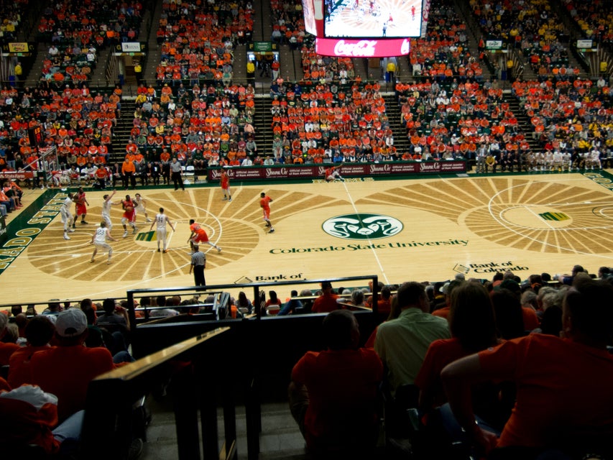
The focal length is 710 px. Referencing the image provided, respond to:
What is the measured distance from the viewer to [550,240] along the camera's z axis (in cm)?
1921

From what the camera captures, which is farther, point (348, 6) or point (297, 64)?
point (297, 64)

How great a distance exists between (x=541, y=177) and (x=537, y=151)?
125 inches

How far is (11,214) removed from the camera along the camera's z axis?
23.6 meters

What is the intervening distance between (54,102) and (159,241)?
1524 cm

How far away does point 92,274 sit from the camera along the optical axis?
17739 mm

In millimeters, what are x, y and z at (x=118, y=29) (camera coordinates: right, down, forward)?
(-9675, -10461, 38287)

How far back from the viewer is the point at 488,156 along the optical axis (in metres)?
28.4

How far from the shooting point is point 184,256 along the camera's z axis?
18915 millimetres

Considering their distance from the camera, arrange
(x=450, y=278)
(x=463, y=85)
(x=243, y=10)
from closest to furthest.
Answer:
(x=450, y=278) < (x=463, y=85) < (x=243, y=10)

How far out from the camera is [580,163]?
2876 cm

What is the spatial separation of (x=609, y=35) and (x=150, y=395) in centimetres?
3889

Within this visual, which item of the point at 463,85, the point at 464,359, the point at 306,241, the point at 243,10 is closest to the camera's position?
the point at 464,359

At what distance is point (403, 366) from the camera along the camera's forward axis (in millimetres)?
4353

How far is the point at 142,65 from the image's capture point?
36915 mm

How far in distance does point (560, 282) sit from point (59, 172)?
21128mm

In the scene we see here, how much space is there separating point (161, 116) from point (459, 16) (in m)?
19.6

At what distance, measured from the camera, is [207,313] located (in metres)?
7.60

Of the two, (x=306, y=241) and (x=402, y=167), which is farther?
(x=402, y=167)

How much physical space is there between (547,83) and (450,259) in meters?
19.9

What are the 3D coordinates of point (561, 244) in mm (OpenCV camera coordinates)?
(6932, 400, 18783)

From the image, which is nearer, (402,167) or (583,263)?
(583,263)

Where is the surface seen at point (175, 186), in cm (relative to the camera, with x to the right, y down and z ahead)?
(-469, -158, 2660)
